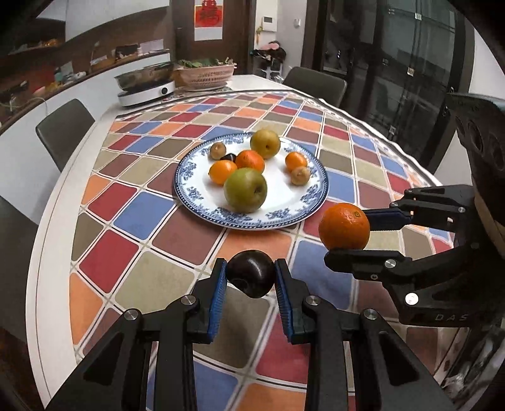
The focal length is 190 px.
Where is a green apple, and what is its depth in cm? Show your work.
Position in the image: (244, 187)
Opposite edges: (229, 205), (262, 175)
Size in pixels = √((262 − 229)² + (205 − 175)²) = 45 px
True size ≈ 4.7 cm
Distance = focal length × true size ÷ size in pixels = 190 × 4.7 ÷ 45 = 19.8 cm
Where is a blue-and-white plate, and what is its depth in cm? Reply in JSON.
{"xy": [288, 204], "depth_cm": 23.1}
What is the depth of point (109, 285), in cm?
15.6
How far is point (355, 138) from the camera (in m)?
0.412
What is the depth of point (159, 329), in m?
0.063
